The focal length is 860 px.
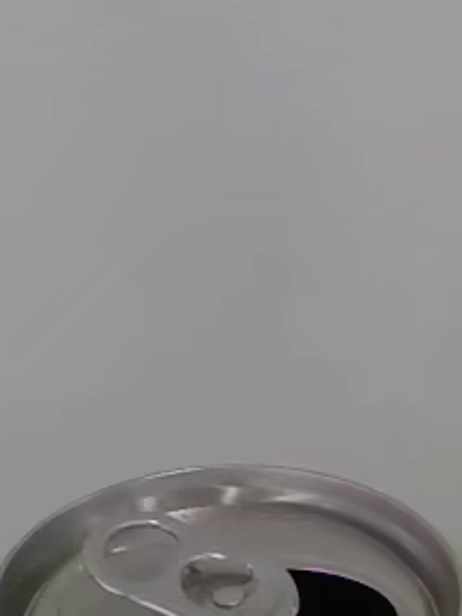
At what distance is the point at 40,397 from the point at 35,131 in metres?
0.057

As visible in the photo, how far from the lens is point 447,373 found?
0.247 meters

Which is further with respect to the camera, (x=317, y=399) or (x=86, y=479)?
(x=317, y=399)

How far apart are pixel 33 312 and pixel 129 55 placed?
5.6 cm

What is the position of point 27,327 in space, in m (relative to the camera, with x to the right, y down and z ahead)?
(-0.044, 0.004, 0.185)

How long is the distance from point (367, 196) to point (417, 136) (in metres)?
0.019

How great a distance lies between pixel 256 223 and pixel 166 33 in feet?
0.151

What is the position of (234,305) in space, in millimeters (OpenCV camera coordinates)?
(1, 0, 206)

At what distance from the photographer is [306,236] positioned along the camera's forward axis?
0.685 ft

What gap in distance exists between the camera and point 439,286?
0.767ft

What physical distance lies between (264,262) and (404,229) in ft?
0.133

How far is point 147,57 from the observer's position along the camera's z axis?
7.10 inches

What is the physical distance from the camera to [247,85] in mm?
191

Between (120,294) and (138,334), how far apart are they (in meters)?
0.011

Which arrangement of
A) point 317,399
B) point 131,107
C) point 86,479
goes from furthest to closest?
point 317,399, point 86,479, point 131,107

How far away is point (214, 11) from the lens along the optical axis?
0.184 metres

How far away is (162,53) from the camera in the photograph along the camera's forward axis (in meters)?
0.181

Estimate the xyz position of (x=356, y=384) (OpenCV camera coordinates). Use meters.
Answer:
(0.034, 0.021, 0.232)

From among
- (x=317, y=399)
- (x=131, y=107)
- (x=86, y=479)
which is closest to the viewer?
(x=131, y=107)

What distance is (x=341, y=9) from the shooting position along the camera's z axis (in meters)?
0.195

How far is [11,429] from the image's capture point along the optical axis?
190 millimetres

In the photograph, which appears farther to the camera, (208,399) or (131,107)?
(208,399)
